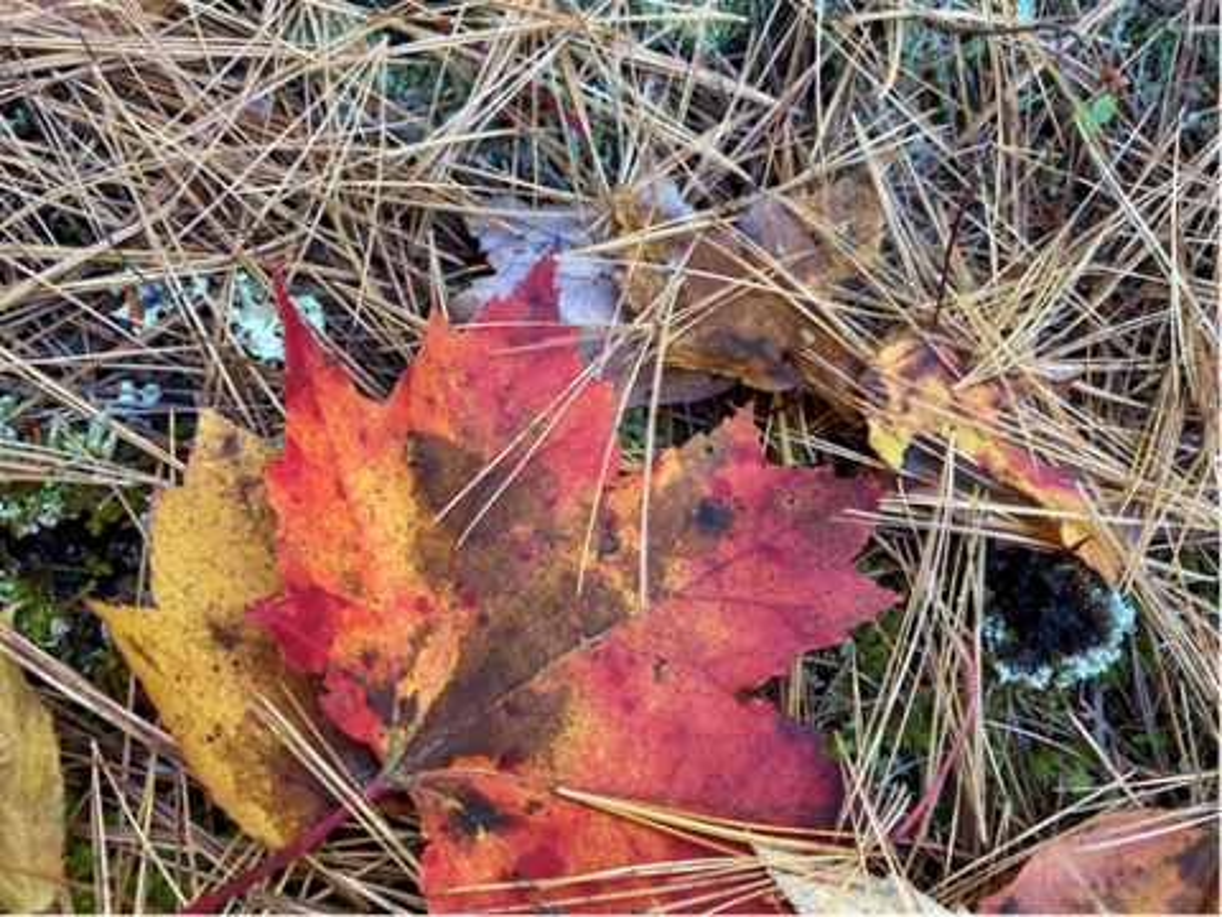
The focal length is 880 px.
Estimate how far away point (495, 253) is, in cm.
15.4
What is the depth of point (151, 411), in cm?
14.9
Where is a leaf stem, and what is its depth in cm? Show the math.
Location: (958, 739)
Endpoints: (902, 839), (971, 650)
Span in pixels = √((971 - 902)² + (839 - 650)²) = 201 px
Physical span ≈ 3.2 cm
Distance from the camera = focal length · physical span / span in pixels = 880 · 3.2 / 201 = 14.0 cm
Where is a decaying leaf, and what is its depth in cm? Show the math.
Location: (225, 645)
Endpoints: (204, 411), (271, 844)
Span in pixels = √((271 - 204)² + (844 - 411)²) = 438 px
Physical span ≈ 6.3 cm
Distance from the camera = focal length · physical span / span in pixels = 880 · 6.3 / 438 = 12.7 cm
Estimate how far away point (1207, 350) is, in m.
0.157
